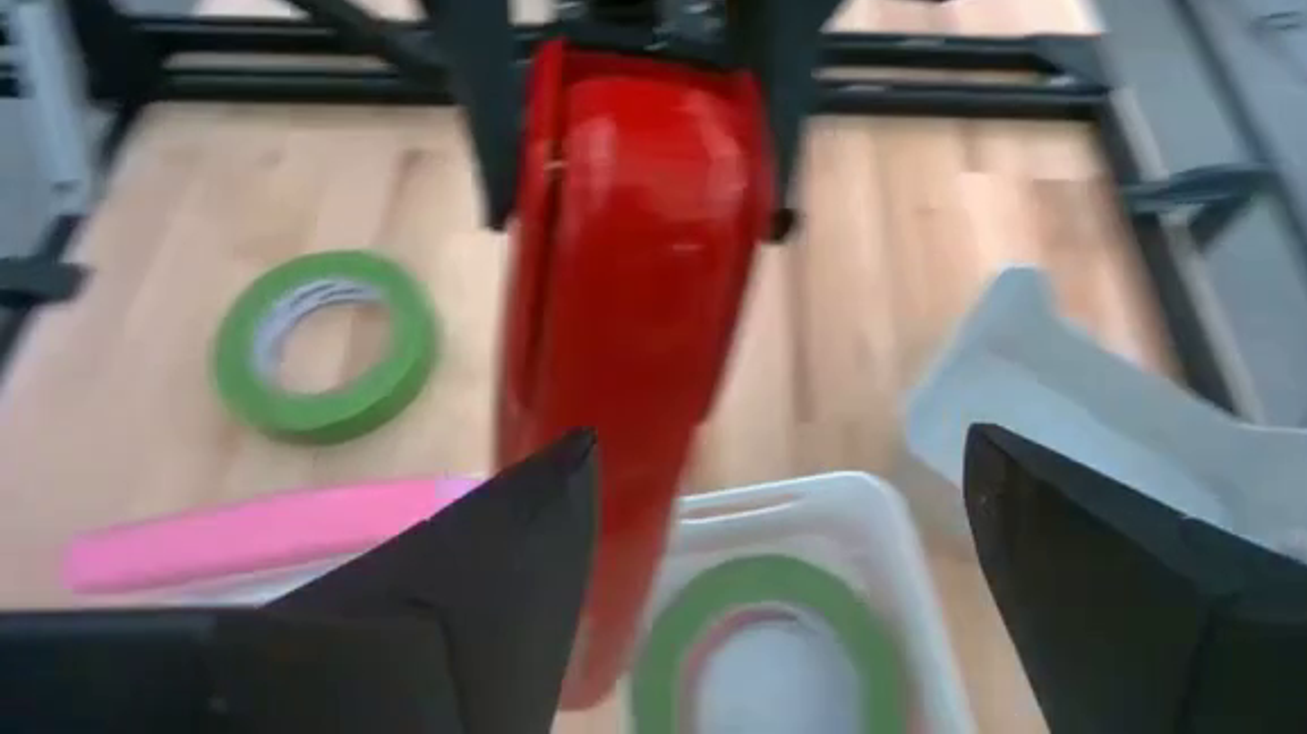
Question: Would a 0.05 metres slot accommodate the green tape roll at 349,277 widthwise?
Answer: nope

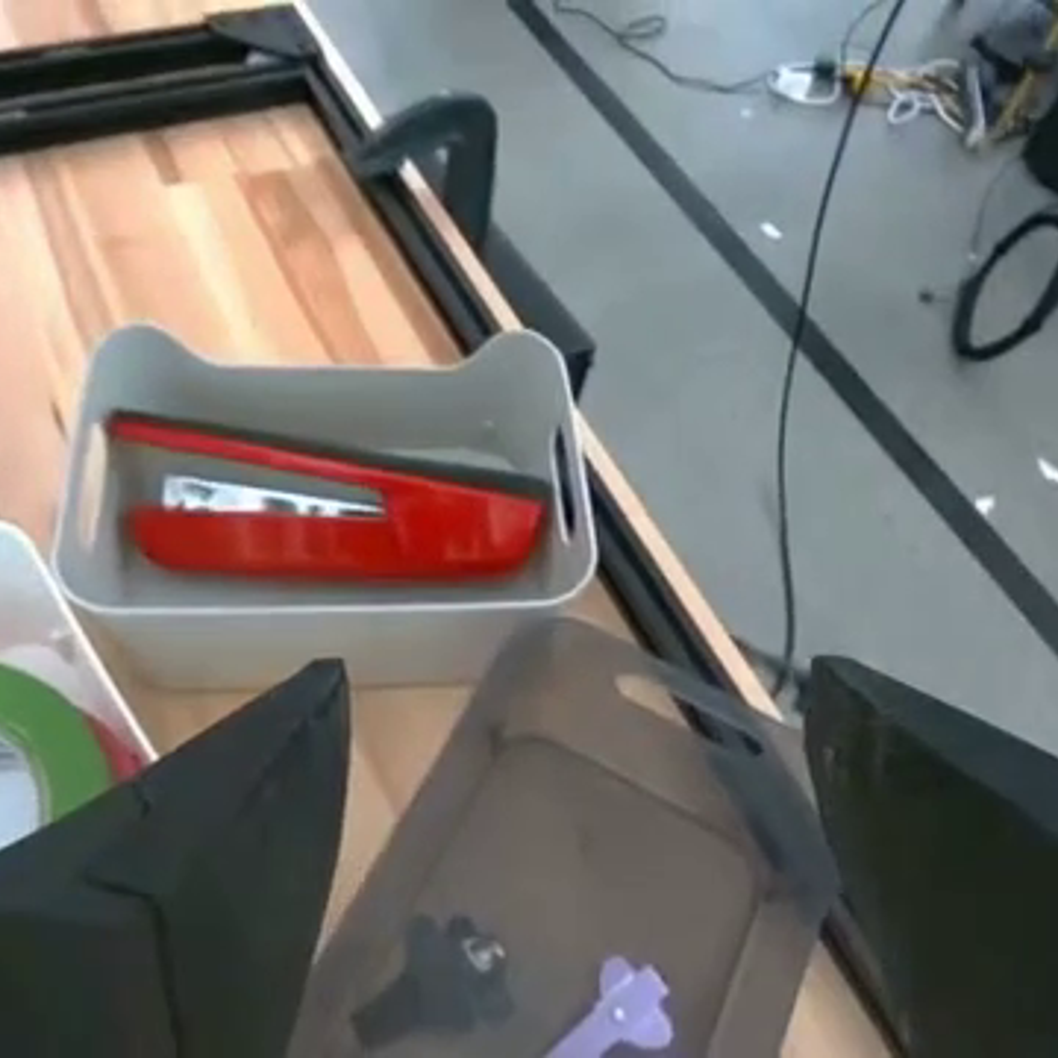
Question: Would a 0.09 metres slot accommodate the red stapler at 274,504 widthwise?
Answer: yep

